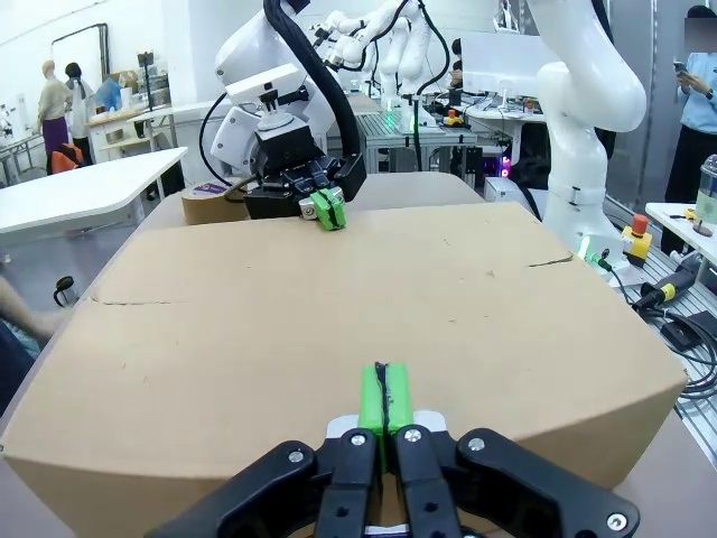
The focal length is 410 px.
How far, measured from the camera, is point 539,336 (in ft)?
0.609

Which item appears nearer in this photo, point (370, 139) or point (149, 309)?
point (149, 309)

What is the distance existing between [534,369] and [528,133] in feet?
7.965

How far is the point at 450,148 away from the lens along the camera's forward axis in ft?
7.395

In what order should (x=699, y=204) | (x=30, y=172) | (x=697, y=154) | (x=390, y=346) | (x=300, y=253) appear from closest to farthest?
(x=390, y=346), (x=300, y=253), (x=699, y=204), (x=697, y=154), (x=30, y=172)

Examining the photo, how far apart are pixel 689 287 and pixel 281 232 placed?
0.786 meters

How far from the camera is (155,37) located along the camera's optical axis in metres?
3.768

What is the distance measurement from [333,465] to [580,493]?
0.201ft

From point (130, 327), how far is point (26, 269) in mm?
3344

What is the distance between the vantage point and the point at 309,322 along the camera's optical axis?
0.207 meters

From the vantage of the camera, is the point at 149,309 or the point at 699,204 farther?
the point at 699,204

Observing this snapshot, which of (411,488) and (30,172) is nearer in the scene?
(411,488)

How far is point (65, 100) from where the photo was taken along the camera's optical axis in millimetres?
3405

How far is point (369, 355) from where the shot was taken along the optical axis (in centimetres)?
17.9

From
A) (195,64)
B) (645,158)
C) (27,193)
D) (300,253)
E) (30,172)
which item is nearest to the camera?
(300,253)

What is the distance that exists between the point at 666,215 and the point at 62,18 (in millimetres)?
6054

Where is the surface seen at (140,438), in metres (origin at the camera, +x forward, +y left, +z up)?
(0.138, 0.087, -0.066)

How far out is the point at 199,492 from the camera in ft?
0.420

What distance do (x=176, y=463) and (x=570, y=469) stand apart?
0.174m

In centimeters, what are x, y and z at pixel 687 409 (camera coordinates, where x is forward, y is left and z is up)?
(39.4, -44.9, -18.4)

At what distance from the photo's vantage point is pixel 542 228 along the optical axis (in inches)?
12.27

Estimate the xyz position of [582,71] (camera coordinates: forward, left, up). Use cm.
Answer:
(50.1, -34.7, 31.2)

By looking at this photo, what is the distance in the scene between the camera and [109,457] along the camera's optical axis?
5.18 inches
